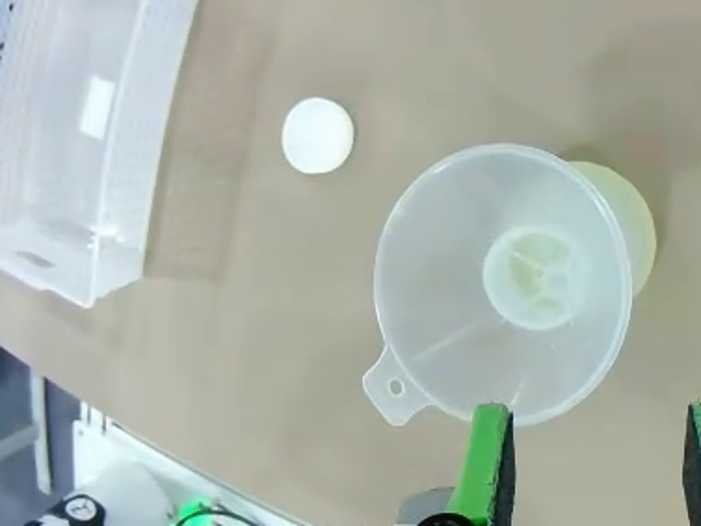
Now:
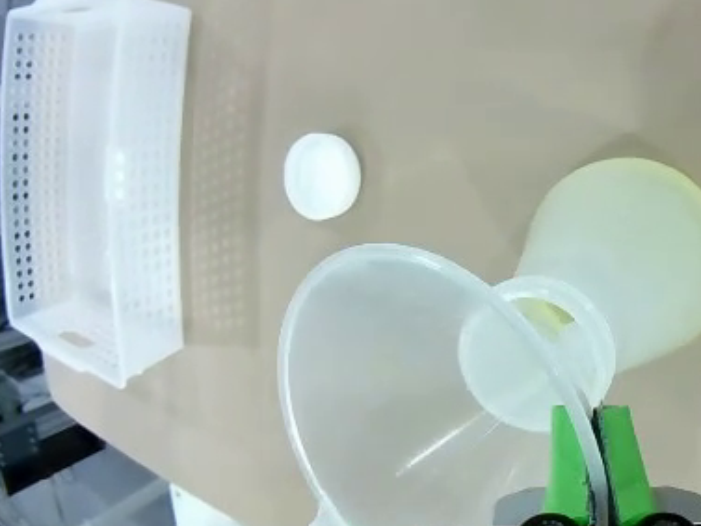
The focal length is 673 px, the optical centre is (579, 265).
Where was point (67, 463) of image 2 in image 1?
out of view
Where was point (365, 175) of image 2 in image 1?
[356, 140]
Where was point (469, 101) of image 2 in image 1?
[462, 92]
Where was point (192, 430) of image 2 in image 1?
[135, 359]
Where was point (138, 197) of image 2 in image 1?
[133, 129]
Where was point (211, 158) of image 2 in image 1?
[204, 105]
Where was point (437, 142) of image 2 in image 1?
[429, 122]
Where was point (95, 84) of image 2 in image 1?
[87, 17]
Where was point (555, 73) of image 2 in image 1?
[538, 82]
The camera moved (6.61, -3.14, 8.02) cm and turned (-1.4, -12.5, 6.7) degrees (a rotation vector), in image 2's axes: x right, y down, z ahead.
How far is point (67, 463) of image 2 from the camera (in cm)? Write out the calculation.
In image 1: out of view, so can't triangulate
Estimated depth: about 177.9 cm
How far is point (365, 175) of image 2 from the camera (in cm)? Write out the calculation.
In image 1: (356, 140)
Lens distortion: too large to triangulate
Estimated depth: about 39.5 cm
